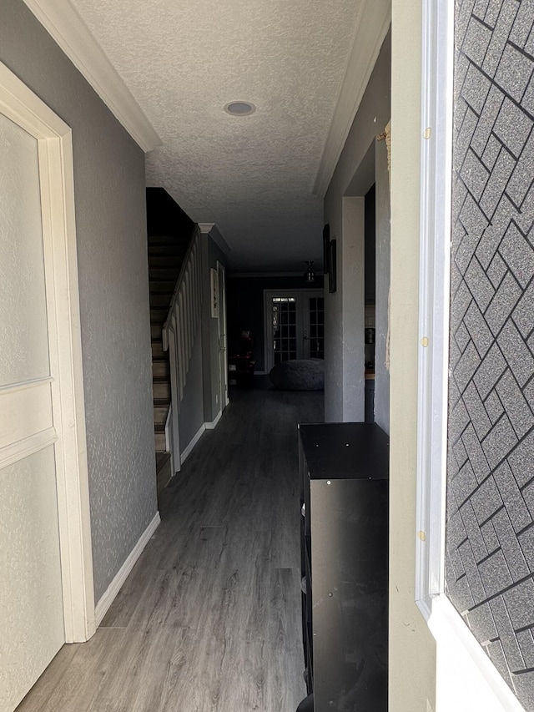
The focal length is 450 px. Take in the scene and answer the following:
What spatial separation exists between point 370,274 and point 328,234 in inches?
38.3

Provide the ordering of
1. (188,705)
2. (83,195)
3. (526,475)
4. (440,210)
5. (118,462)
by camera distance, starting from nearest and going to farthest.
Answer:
1. (526,475)
2. (440,210)
3. (188,705)
4. (83,195)
5. (118,462)

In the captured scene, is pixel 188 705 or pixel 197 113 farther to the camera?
pixel 197 113

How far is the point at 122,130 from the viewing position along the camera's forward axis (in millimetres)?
2361

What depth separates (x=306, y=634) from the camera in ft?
5.17

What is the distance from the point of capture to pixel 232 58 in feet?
6.28

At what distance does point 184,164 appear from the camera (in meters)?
3.19

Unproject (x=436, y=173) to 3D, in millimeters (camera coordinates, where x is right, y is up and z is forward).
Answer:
(195, 210, 512)

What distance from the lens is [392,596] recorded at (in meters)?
0.72

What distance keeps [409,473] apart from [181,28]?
1859mm

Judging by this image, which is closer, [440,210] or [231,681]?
[440,210]

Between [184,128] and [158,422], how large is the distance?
2419 millimetres

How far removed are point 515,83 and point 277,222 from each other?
488cm

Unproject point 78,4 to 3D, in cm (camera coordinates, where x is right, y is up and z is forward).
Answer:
(-66, 123, 157)

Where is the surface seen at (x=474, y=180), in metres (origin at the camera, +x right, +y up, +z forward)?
(0.21, 0.18, 0.45)

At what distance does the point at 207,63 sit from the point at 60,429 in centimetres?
168

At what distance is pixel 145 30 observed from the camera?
171 cm

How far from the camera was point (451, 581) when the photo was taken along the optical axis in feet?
1.69

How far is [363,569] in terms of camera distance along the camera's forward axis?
4.17 feet

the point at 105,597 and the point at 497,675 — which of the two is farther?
the point at 105,597

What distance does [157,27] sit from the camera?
169 centimetres

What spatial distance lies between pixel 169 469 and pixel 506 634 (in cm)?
365

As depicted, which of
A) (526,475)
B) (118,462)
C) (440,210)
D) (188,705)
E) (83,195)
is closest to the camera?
(526,475)
